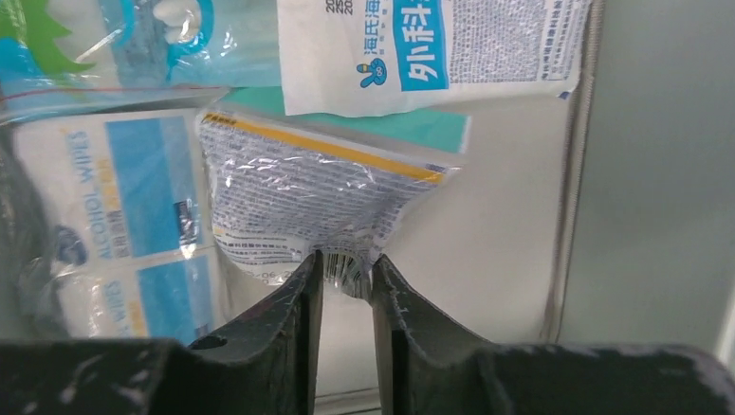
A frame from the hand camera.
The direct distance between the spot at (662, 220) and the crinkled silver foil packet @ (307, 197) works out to 4.7 inches.
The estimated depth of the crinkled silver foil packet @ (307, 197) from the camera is 5.0 inches.
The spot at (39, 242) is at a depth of 5.2 inches.
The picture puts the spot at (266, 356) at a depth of 2.4 inches.
